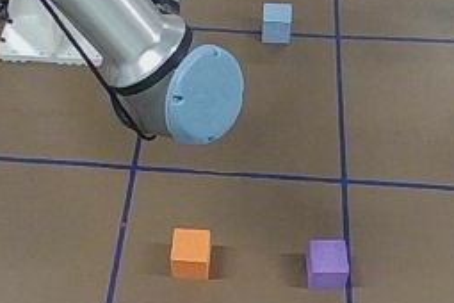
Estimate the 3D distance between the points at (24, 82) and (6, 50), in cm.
9.4
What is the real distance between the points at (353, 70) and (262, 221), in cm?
43.3
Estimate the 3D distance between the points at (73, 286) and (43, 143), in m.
0.32
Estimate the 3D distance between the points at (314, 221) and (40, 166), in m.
0.53
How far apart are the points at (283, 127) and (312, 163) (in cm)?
10.1
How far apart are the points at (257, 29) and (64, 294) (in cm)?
72.0
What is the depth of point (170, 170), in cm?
124.5
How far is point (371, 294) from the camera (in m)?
1.10
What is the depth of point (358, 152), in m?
1.27
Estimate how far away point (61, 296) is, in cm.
109.4
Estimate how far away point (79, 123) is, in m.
1.31
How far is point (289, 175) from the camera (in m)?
1.24
